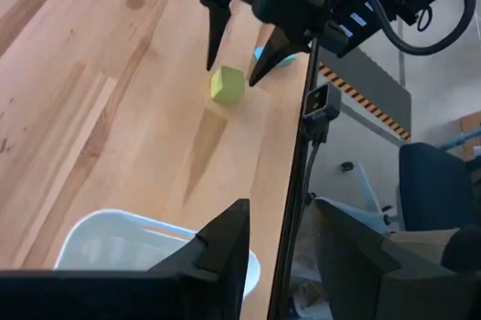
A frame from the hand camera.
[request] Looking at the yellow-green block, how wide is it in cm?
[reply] 3.9 centimetres
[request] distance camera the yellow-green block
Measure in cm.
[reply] 33.8 centimetres
